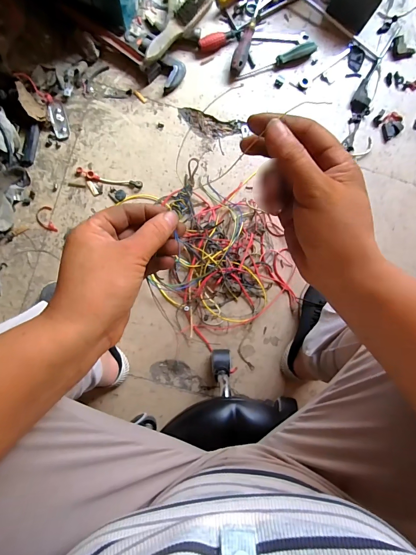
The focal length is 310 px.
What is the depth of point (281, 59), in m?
0.688
